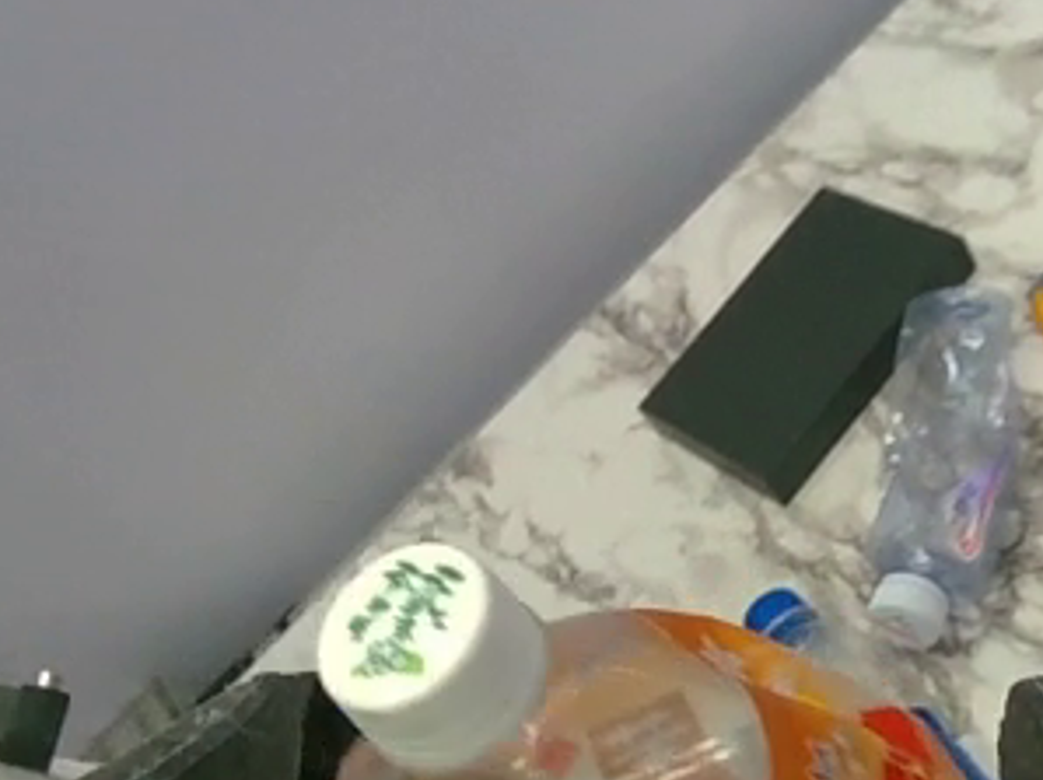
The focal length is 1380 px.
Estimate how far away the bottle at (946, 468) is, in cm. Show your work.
True span ≈ 5.5 cm
Edges: (888, 460), (1009, 478)
Span in the image = √((1009 - 888)² + (478 - 460)²) = 122 px
Distance = focal length × true span / span in the image = 1380 × 5.5 / 122 = 62.2 cm
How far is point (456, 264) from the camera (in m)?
0.790
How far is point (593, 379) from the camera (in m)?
0.781
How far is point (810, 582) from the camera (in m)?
0.643
